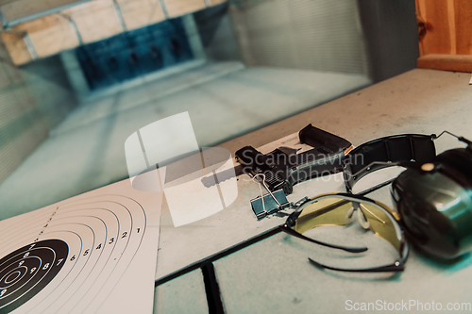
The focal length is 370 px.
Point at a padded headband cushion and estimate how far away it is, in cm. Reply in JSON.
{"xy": [387, 155], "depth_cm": 50.7}
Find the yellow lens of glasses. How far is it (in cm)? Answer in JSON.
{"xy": [345, 217], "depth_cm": 42.9}
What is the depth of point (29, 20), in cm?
75.8
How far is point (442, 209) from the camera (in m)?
0.328
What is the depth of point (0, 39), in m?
0.742
